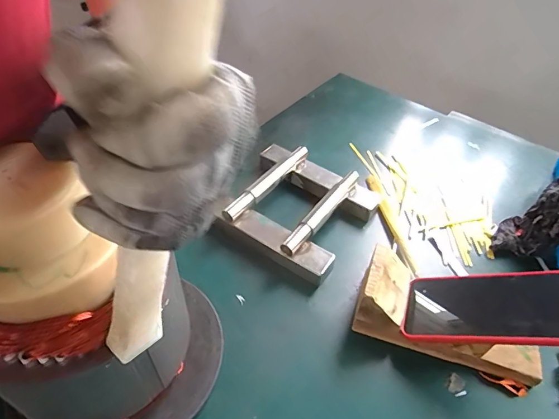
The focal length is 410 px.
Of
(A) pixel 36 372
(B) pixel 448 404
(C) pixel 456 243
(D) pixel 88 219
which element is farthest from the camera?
(C) pixel 456 243

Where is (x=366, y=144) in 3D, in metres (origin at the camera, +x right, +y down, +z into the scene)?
(0.155, -0.116, 0.719)

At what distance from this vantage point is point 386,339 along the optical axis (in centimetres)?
44.9

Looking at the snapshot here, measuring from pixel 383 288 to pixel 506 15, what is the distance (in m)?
1.17

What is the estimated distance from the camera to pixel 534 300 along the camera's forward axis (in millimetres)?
390

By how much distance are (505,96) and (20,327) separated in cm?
149.1

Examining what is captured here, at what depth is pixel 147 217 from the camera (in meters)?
0.16

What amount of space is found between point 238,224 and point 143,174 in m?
0.39

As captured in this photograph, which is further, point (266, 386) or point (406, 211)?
point (406, 211)

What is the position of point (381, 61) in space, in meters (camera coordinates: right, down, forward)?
(0.329, -0.477, 1.297)

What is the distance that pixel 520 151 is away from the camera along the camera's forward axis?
0.73 meters

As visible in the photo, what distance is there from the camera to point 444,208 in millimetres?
609

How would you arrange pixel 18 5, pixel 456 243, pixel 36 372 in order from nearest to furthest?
pixel 18 5 → pixel 36 372 → pixel 456 243

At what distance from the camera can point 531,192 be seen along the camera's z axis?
0.66 meters

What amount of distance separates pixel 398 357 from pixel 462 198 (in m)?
0.31

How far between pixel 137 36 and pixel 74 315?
21.2 cm

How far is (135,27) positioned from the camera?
4.86 inches

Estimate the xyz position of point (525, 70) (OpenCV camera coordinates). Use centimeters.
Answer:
(77.0, -43.6, 123.8)

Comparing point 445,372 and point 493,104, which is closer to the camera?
point 445,372

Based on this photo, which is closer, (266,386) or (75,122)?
(75,122)

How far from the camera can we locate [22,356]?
276 mm

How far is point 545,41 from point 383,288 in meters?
1.12

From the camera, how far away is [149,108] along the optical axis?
130mm
